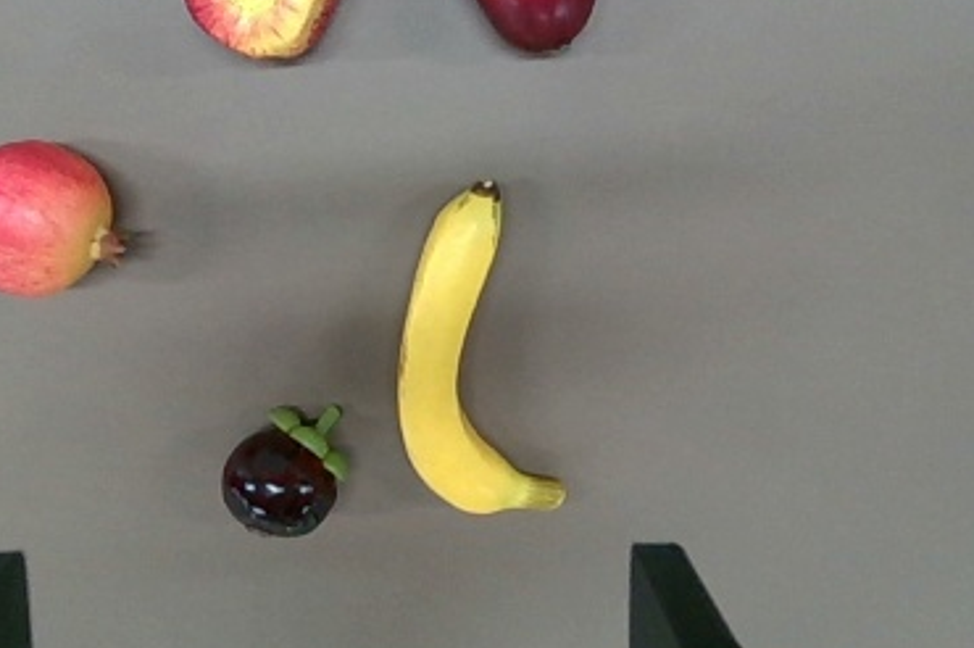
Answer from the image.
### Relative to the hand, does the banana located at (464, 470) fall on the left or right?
I'm going with right.

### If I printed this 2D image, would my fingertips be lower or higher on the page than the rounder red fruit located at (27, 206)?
In the 2D image, the fingertips appear lower than the rounder red fruit located at (27, 206).

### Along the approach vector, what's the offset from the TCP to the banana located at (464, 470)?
36.6 cm or so.

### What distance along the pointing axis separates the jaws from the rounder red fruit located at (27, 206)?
The rounder red fruit located at (27, 206) is 31.9 cm ahead.

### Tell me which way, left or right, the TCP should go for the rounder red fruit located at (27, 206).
Easy: left.

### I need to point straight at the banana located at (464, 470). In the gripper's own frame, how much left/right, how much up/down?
The sideways and vertical offset from the gripper's axis to the banana located at (464, 470) is 4.4 cm right and 12.1 cm down.

